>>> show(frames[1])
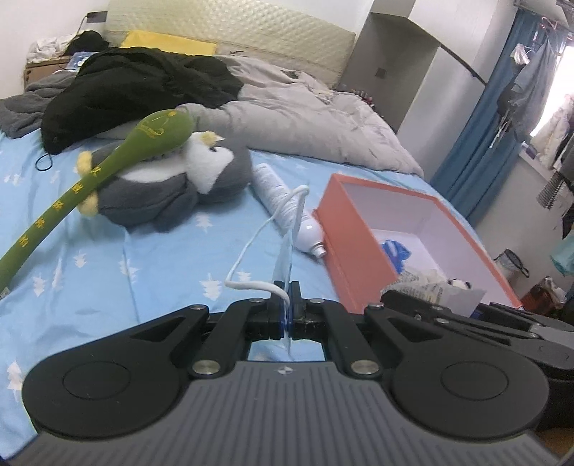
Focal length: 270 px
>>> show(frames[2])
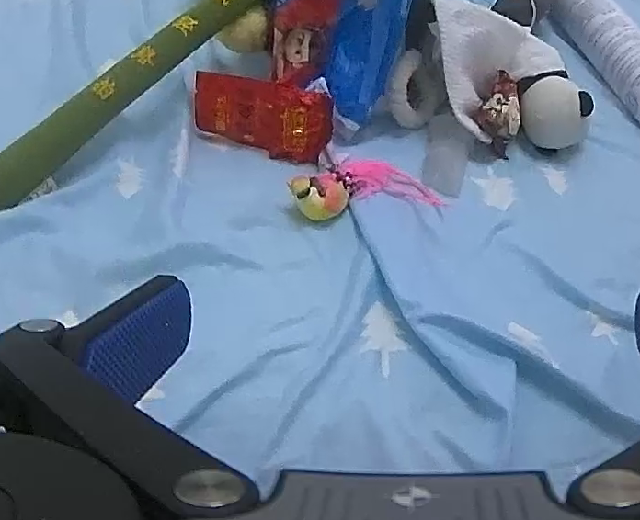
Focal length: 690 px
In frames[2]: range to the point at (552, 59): 497 millimeters
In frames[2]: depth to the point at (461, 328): 377 millimeters
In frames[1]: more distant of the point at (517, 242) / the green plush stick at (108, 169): the point at (517, 242)
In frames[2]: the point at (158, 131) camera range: 478 millimeters
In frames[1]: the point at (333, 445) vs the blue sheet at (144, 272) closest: the point at (333, 445)
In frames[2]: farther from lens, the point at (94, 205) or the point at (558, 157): the point at (558, 157)
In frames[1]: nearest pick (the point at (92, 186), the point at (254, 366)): the point at (254, 366)
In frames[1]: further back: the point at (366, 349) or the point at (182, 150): the point at (182, 150)
